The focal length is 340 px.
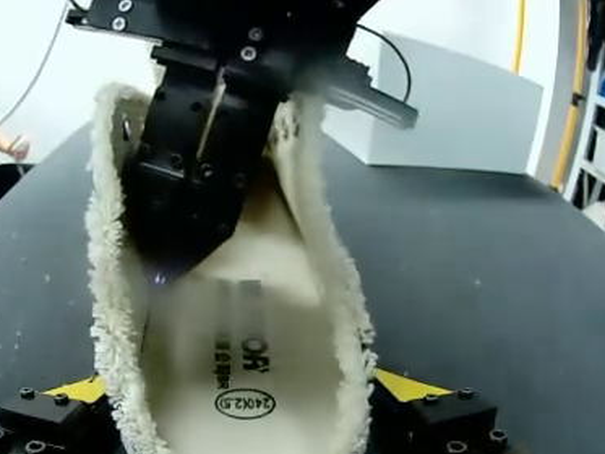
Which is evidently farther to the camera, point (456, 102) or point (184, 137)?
point (456, 102)

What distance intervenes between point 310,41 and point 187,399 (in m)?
0.118

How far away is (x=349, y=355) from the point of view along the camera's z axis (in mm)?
86

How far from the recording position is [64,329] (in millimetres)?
127

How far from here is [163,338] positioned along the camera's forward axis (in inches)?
4.10

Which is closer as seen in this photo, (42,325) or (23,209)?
(42,325)

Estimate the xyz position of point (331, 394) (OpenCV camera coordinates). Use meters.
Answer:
(0.010, 0.049, 0.092)

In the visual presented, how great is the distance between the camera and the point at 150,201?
0.374 feet

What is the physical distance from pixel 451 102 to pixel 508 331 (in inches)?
10.91

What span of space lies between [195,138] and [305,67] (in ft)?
0.148

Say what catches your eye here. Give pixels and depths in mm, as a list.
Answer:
- fleecy insole (240, 339): 112 mm

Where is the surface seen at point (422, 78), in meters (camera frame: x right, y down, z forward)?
(0.130, -0.156, 0.324)

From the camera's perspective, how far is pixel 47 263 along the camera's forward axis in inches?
6.58

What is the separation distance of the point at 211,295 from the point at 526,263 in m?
0.232

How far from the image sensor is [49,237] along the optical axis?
0.191 m

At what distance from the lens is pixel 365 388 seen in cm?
7.9

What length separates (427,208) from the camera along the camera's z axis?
0.927 feet

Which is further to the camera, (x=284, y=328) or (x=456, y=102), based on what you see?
(x=456, y=102)
